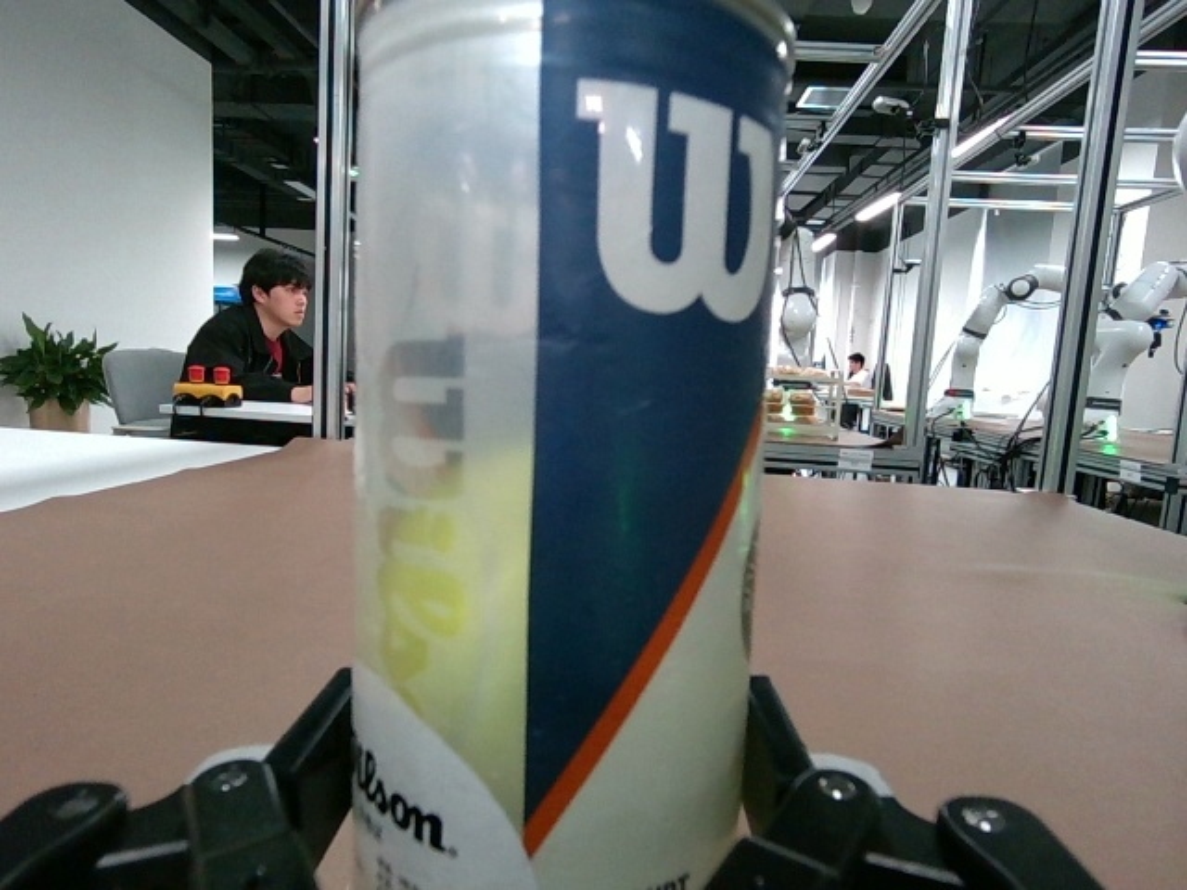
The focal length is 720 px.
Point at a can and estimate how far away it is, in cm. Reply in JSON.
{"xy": [559, 427], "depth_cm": 9.7}
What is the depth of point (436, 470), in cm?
10.2
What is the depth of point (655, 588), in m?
0.10
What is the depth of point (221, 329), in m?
2.32
